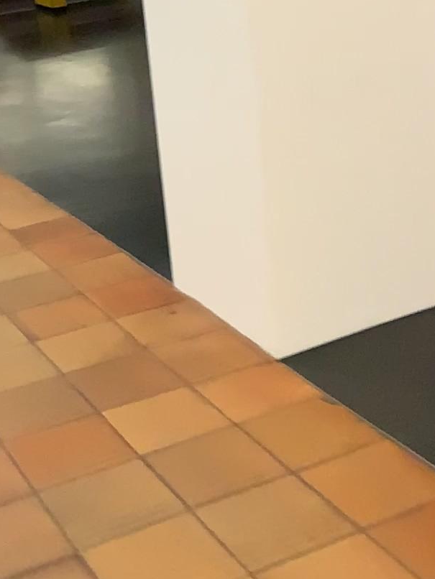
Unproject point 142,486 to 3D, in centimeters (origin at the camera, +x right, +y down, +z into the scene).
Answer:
(-16, 42, 248)

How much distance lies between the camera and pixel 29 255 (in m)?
3.86

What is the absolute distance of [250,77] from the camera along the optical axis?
2705mm

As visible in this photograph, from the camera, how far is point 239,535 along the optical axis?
2.29 m

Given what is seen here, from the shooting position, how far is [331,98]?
2.86m

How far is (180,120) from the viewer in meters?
3.14

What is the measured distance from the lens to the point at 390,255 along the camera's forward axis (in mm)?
3107

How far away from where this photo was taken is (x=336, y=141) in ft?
9.53

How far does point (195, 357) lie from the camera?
305cm

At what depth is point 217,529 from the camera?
2.31m
